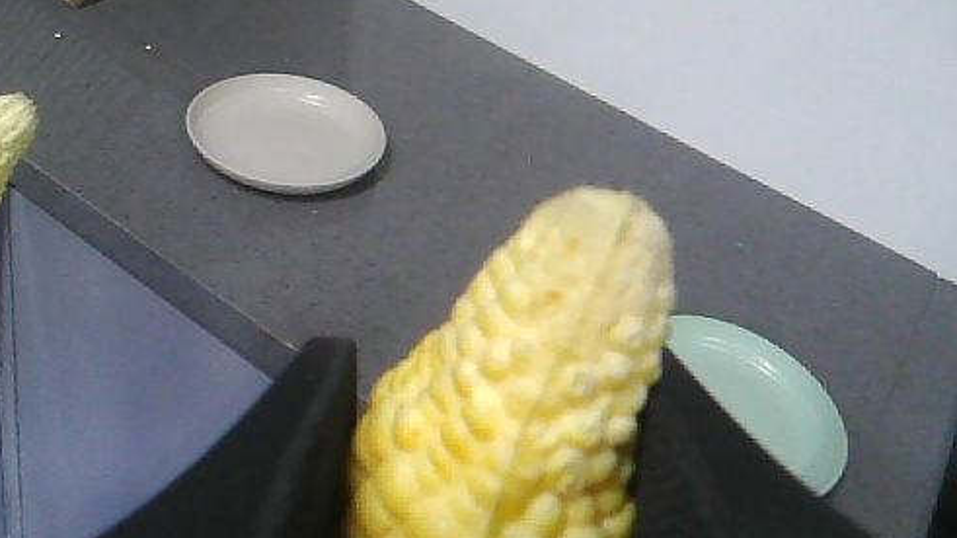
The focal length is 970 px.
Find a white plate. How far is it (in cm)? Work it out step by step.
Position in the image: (275, 131)
Opposite edges: (188, 133), (384, 133)
Apparent size = 384 − 188 = 196 px
Actual size ≈ 19.5 cm
Distance = focal length × actual size / apparent size = 970 × 19.5 / 196 = 96.5 cm
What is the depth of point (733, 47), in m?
1.115
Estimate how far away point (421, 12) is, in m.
1.301
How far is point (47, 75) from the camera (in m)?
0.989
